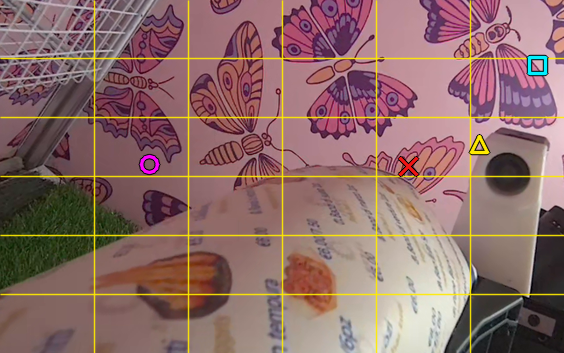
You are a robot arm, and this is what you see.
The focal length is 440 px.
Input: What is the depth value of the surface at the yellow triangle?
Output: 68.8 cm
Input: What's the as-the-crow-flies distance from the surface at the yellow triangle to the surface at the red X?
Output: 12.0 cm
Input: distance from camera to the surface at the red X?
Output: 71.2 cm
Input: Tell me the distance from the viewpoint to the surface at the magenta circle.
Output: 77.5 cm
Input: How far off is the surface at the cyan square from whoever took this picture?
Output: 64.8 cm
